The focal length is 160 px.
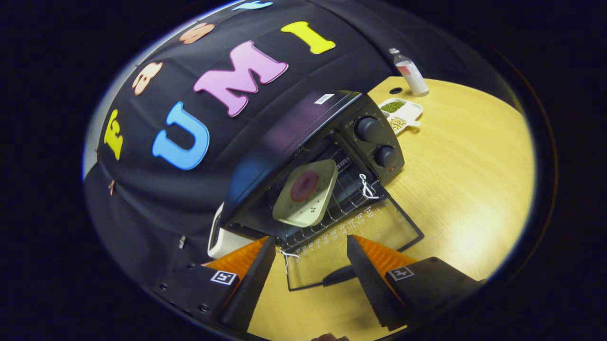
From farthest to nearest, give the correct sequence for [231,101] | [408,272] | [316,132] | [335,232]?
[231,101], [335,232], [316,132], [408,272]

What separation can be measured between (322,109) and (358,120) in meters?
0.055

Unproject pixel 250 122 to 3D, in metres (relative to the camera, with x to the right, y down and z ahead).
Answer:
(-0.253, -0.272, 0.612)

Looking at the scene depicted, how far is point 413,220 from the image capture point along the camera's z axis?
20.3 cm

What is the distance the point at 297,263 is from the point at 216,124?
680mm

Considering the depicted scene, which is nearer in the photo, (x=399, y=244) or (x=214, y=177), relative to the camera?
(x=399, y=244)

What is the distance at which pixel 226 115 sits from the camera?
56.5 centimetres

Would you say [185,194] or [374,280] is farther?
[185,194]

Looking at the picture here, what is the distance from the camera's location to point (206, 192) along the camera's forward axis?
2.306 ft

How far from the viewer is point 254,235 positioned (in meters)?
0.257

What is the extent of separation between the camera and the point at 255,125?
0.624m

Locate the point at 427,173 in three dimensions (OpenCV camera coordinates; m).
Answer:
(0.222, -0.007, 0.227)

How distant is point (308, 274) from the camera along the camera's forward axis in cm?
26.5

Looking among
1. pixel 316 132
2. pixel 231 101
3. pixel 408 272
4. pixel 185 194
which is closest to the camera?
pixel 408 272

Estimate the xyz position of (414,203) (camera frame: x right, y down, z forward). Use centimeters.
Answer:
(18.4, 5.3, 21.9)

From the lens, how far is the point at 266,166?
0.681 feet

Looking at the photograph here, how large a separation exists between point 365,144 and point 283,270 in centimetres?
36.6

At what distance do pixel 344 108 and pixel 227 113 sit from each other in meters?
0.606

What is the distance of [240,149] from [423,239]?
0.738 meters

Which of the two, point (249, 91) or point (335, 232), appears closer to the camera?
point (335, 232)

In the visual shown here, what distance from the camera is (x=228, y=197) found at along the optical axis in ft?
0.875

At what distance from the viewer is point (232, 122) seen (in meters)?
0.586

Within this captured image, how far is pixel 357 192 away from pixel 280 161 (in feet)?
0.495
